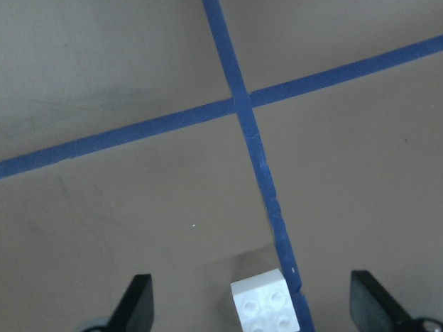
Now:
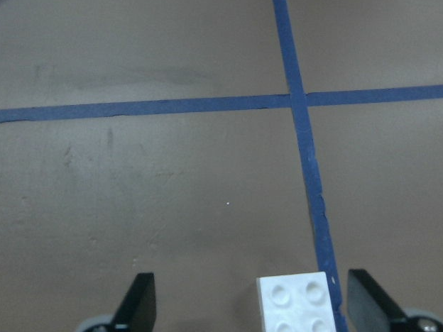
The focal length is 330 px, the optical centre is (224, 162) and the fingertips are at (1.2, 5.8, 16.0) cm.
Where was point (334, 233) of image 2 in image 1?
[290, 231]
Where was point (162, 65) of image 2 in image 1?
[91, 90]
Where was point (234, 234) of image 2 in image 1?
[205, 251]
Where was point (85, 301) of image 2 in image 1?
out of view
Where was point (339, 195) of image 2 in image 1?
[292, 195]
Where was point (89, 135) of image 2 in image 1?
[40, 187]
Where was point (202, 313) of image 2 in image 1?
[191, 320]
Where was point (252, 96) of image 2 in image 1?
[195, 108]
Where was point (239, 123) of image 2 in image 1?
[187, 141]
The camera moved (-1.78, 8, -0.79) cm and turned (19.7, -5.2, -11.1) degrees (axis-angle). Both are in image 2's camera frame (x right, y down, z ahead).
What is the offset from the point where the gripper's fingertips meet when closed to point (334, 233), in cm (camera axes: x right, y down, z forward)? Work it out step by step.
Same point in image 1: (290, 231)
Lens distortion: small
Corrected for the turn = (290, 231) rotated by (-19.7, 5.2, 11.1) degrees = (305, 385)
Shift in y = 385 − 233 = 152 px
Pixels from centre = 385 − 162 = 223 px
Depth = (focal length × move down − pixels from centre × move ahead) / shift = (330 × 8 − 223 × (-0.79)) / 152 = (2640 − (-176.17)) / 152 = 2816.17 / 152 = 18.5 cm
Right of the camera = (x − centre x) × depth / focal length = (334 − 224) × 18.5 / 330 = 6.2 cm
Down from the camera = (y − centre y) × depth / focal length = (233 − 162) × 18.5 / 330 = 4.0 cm
From the fingertips = (right, down, depth) − fingertips = (6.2, 4.0, 18.5) − (1.2, 5.8, 16.0) = (5.0, -1.8, 2.5) cm
If I closed now, would that point be between the fingertips? no
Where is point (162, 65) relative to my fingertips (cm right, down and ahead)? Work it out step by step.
Same point in image 1: (91, 90)
Lens distortion: small
Corrected for the turn = (91, 90) rotated by (-19.7, 5.2, 11.1) degrees = (132, 184)
Shift in y = 184 − 65 = 119 px
Pixels from centre = 184 − 162 = 22 px
Depth = (focal length × move down − pixels from centre × move ahead) / shift = (330 × 8 − 22 × (-0.79)) / 119 = (2640 − (-17.38)) / 119 = 2657.38 / 119 = 22.3 cm
Right of the camera = (x − centre x) × depth / focal length = (162 − 224) × 22.3 / 330 = -4.2 cm
Down from the camera = (y − centre y) × depth / focal length = (65 − 162) × 22.3 / 330 = -6.6 cm
From the fingertips = (right, down, depth) − fingertips = (-4.2, -6.6, 22.3) − (1.2, 5.8, 16.0) = (-5.4, -12.4, 6.3) cm
If I closed now, would that point be between the fingertips? no
